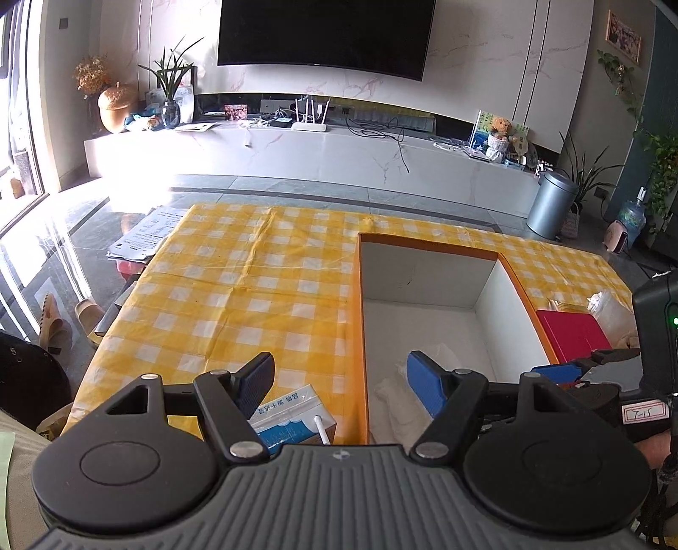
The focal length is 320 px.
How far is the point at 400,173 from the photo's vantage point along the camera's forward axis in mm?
1632

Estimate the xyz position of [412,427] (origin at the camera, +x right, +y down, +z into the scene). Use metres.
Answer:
(0.075, 0.152, 0.303)

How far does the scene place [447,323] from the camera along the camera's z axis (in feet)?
1.385

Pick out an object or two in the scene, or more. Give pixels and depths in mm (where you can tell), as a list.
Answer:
- red flat box (573, 334): 281 mm
- yellow checked tablecloth (254, 288): 433 mm
- TV bench (296, 156): 1581 mm
- clear plastic bag (610, 305)

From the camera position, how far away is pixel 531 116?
1.546 meters

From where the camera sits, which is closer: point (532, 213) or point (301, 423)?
point (301, 423)

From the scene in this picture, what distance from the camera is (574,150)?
1593 millimetres

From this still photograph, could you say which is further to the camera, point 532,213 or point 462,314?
point 532,213

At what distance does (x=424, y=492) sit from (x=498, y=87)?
207.7 centimetres

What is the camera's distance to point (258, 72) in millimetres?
1474

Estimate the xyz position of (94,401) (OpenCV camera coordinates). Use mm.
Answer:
(-277, 133, 256)

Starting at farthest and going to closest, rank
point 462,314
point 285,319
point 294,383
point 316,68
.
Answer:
point 316,68 > point 462,314 > point 285,319 > point 294,383

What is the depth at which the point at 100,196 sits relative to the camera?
1.376m

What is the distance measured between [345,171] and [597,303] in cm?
142.9

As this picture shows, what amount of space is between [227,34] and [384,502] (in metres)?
1.921

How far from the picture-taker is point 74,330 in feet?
2.489

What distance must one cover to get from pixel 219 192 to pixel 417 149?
1.052 metres

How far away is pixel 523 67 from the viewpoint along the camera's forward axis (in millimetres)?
1346
